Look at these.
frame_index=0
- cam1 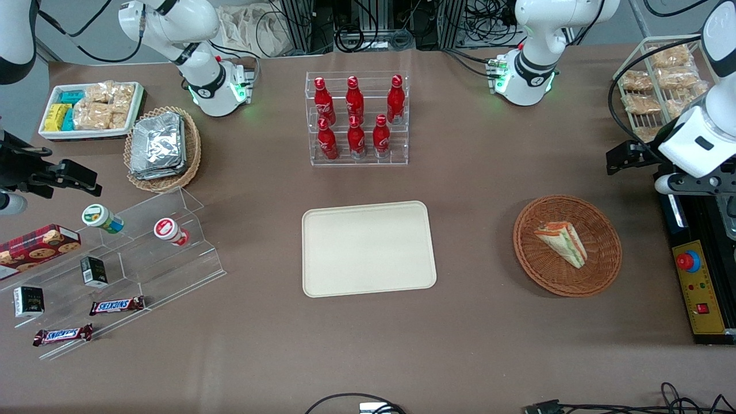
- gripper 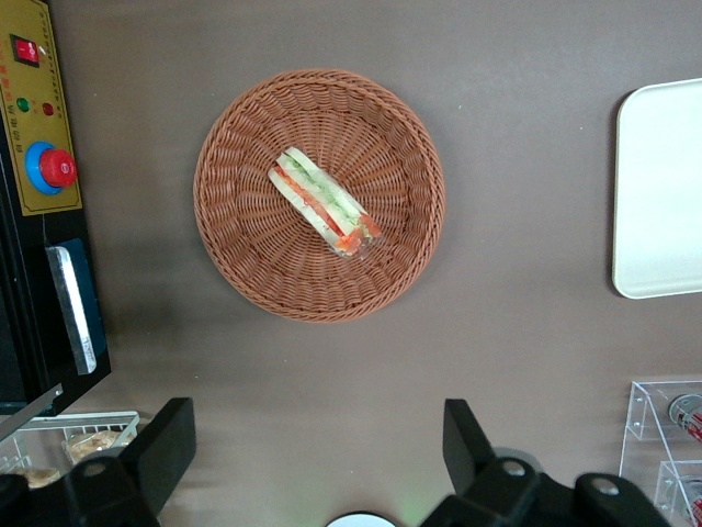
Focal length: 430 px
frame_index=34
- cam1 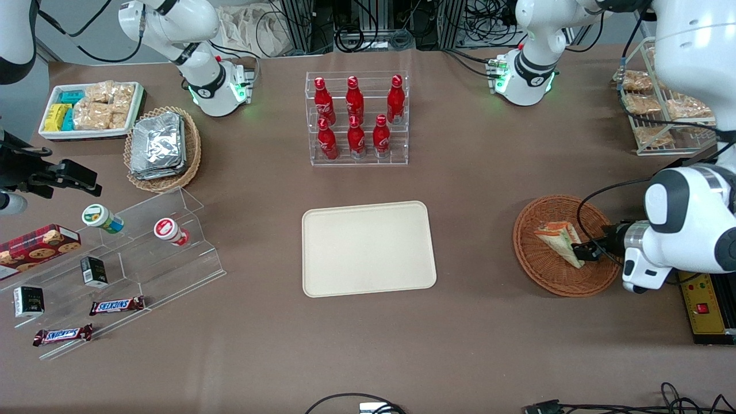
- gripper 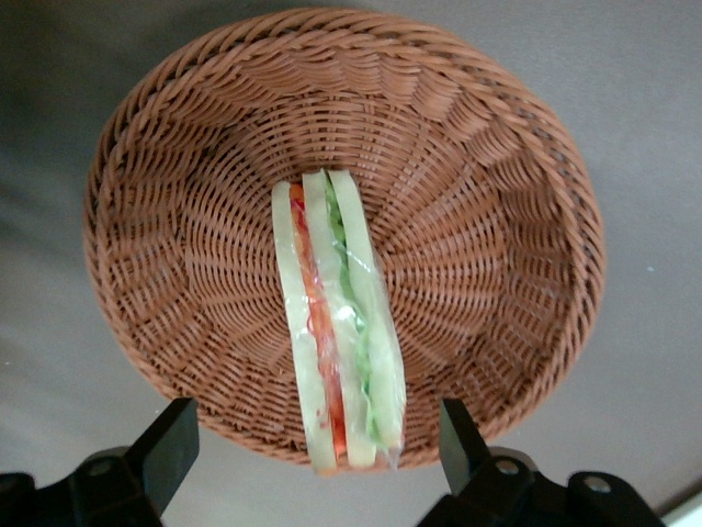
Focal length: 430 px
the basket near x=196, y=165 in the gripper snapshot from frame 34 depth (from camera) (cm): 25.9
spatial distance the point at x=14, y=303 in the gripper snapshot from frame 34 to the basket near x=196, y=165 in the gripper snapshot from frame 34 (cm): 21.2
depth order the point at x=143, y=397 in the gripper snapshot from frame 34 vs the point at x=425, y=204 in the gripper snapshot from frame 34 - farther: point at x=143, y=397 in the gripper snapshot from frame 34
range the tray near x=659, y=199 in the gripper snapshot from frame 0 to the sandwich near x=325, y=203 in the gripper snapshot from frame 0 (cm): 42.4
